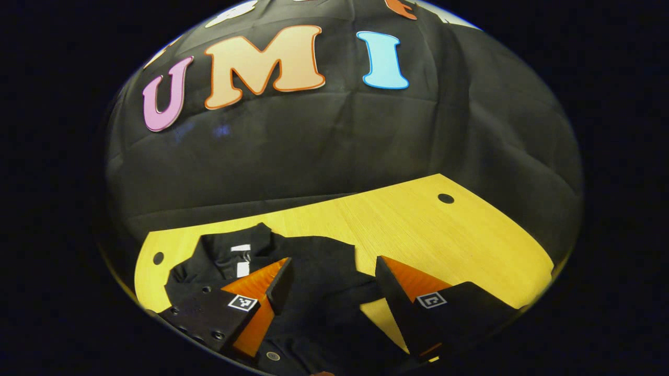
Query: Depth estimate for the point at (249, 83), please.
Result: It's about 0.315 meters away.
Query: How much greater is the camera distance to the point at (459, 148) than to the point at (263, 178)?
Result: Estimated 0.146 meters.
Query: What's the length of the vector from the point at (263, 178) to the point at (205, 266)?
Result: Best guess: 0.339 meters.
